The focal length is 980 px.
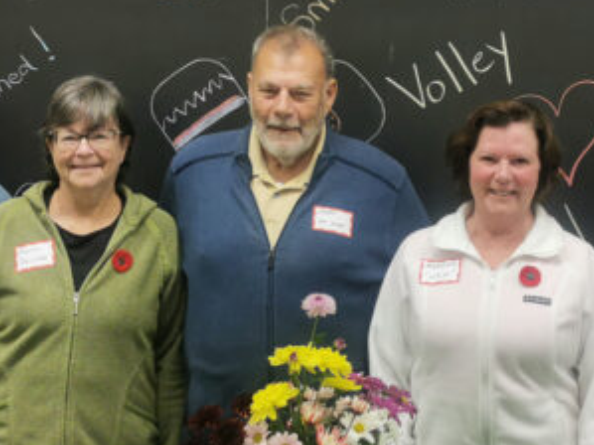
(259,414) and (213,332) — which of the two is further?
(213,332)

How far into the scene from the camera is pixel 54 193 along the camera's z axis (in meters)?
2.29

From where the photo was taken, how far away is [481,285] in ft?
6.67

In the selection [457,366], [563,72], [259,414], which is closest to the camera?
[259,414]

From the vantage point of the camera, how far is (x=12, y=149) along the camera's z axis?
276 centimetres

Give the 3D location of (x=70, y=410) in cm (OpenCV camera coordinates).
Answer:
(-49, 41, 216)

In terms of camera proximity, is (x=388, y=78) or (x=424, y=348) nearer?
(x=424, y=348)

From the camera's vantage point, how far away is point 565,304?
6.58 feet

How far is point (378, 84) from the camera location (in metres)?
2.60

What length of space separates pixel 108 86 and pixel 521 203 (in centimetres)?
95

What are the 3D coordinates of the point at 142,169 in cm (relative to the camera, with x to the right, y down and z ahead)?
(-43, -14, 272)

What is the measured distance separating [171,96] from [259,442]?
1416 millimetres

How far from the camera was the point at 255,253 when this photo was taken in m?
2.19

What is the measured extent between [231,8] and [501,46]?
28.4 inches

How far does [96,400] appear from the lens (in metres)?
2.17

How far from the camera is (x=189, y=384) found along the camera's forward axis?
2260 millimetres

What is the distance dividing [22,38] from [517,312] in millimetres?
1552

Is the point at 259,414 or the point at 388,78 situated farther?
the point at 388,78

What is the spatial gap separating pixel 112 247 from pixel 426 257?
2.25 feet

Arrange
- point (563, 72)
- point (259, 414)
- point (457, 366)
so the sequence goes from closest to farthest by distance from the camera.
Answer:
point (259, 414) < point (457, 366) < point (563, 72)

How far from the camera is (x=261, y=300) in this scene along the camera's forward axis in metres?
2.19

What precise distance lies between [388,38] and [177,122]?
2.00 feet

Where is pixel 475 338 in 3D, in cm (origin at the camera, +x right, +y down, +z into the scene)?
(37, 24, 201)
